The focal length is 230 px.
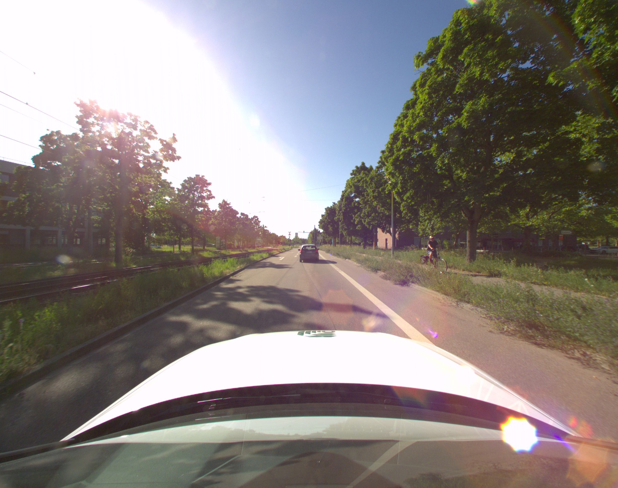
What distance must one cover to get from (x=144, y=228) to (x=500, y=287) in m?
43.9

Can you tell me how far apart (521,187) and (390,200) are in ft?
41.5

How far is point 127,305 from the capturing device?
5226mm

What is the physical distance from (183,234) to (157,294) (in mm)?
48014

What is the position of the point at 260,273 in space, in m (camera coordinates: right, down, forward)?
(-2.81, 1.62, 12.32)

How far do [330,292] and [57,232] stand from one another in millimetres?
53355

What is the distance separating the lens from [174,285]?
22.4 ft

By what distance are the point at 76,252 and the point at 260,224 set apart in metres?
39.1

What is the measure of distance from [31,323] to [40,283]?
10715 mm

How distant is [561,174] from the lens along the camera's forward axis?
786cm

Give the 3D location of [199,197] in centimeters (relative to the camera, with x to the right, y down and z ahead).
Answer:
(-1410, -547, 2868)

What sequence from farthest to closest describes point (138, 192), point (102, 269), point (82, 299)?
point (138, 192), point (102, 269), point (82, 299)

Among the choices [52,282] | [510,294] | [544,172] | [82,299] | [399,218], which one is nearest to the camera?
[510,294]

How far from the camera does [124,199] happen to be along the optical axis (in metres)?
17.3

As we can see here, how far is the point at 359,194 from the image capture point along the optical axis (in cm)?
3336

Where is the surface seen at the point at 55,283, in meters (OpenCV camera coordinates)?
(-11.97, 1.90, 10.75)

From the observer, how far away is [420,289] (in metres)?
7.40

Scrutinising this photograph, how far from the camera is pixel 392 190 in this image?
14.3 metres

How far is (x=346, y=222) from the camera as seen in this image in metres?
35.2

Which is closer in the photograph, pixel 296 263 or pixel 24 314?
pixel 24 314

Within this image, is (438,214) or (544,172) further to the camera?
(438,214)

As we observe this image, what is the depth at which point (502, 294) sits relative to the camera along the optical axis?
14.9 feet
